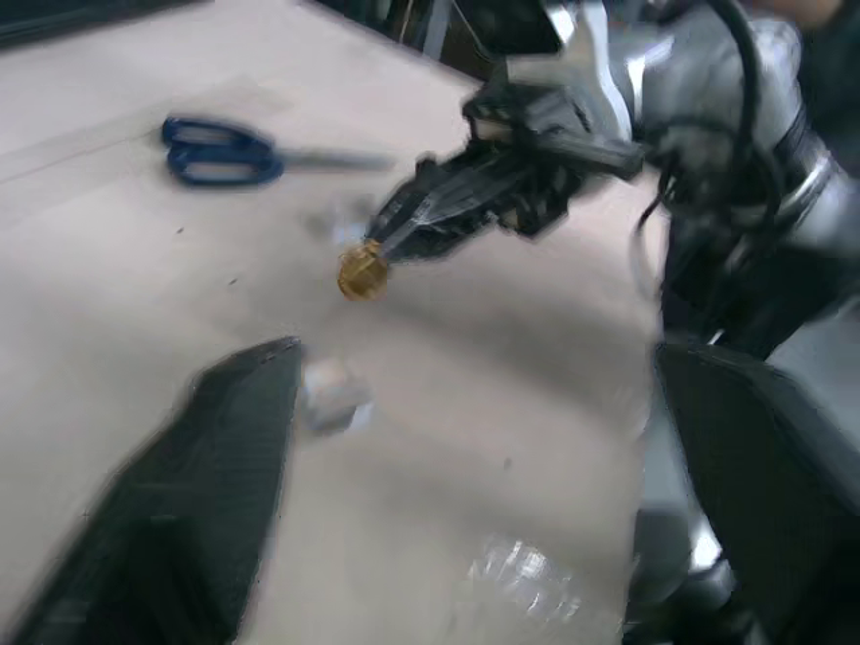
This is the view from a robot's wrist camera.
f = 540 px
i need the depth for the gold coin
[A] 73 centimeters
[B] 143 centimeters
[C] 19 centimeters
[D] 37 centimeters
C
